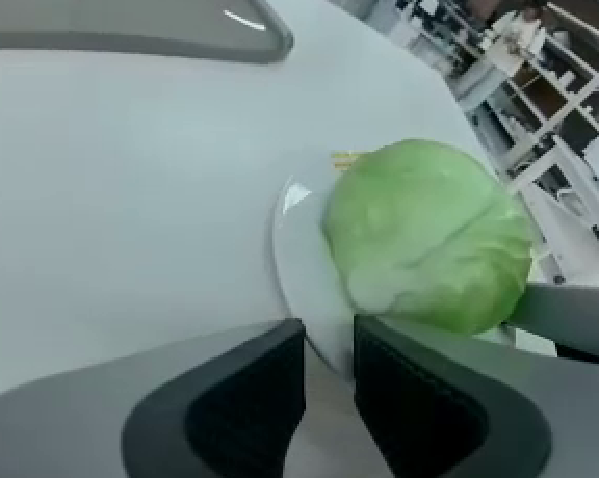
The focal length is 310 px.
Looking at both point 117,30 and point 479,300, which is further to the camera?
point 117,30

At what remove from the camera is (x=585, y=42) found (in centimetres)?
260.2

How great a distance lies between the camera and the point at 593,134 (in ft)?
8.05

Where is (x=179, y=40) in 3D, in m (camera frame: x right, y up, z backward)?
(-0.082, 0.125, -0.174)

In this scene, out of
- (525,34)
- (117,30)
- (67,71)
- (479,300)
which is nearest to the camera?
(479,300)

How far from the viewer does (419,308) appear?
108 millimetres

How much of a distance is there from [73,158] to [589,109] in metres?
4.32

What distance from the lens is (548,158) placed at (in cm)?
100.4

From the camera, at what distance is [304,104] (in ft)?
0.73

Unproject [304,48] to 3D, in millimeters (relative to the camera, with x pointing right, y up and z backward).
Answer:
(2, 188, -276)

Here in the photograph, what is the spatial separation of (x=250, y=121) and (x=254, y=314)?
11.6cm

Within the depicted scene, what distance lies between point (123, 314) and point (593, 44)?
16.560ft

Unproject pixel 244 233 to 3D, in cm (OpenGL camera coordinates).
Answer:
(-2.5, 0.2, -14.5)

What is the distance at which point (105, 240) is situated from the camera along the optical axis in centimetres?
11.3

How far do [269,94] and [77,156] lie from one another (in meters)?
0.13

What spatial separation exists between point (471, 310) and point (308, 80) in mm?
222

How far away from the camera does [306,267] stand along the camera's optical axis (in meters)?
0.14

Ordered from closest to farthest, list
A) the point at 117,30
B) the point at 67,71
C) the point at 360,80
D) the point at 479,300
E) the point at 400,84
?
the point at 479,300 → the point at 67,71 → the point at 117,30 → the point at 360,80 → the point at 400,84

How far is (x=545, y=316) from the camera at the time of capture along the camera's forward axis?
13.5 cm

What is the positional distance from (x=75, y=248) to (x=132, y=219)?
0.03 meters

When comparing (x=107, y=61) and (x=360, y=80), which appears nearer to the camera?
(x=107, y=61)

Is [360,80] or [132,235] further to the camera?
[360,80]

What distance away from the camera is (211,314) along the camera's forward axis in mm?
122
